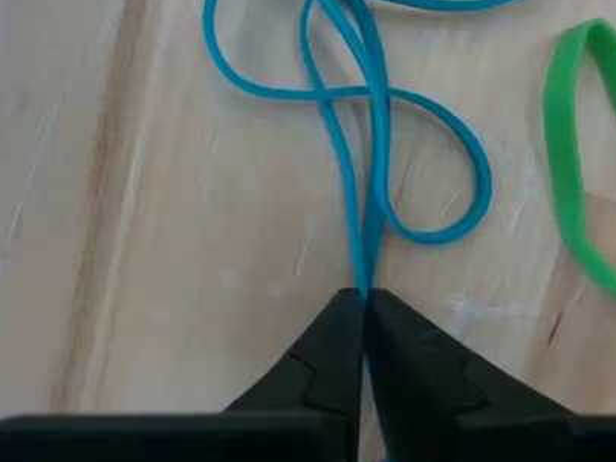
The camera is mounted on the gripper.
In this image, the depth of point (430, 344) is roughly 3 inches.
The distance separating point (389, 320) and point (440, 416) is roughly 1 inch.
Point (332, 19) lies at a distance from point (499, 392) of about 3 inches.
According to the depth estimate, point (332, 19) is 4 inches from the camera.
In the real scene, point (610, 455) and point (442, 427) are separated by 1 inch, point to point.
